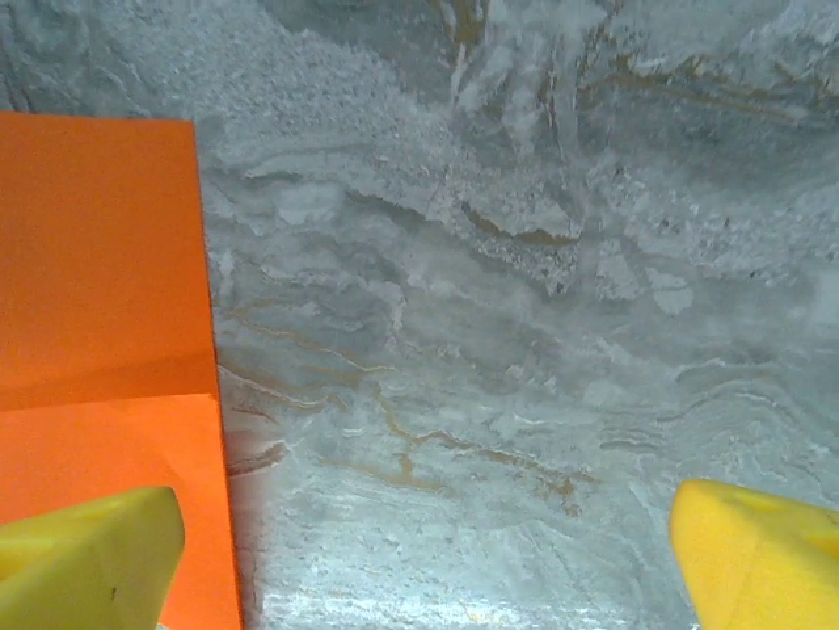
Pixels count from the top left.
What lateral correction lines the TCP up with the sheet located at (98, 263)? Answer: Maybe 0.109 m to the left.
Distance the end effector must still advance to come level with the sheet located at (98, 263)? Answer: The sheet located at (98, 263): 0.093 m.
